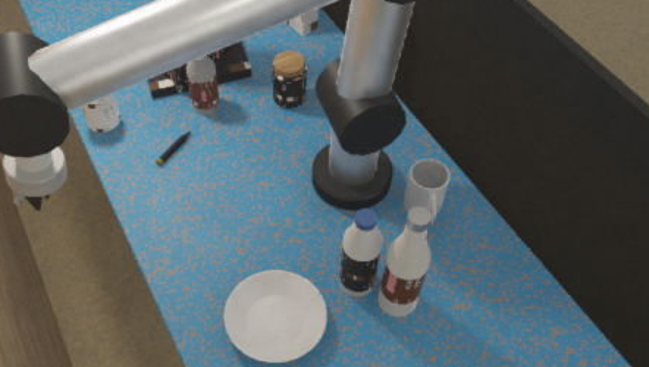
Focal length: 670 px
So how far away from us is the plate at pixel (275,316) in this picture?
approx. 1.05m
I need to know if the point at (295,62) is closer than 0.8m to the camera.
no
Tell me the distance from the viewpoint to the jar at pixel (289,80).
approx. 1.27m
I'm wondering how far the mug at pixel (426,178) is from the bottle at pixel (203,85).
approx. 0.44m
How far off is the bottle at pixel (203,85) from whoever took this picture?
approx. 1.25m
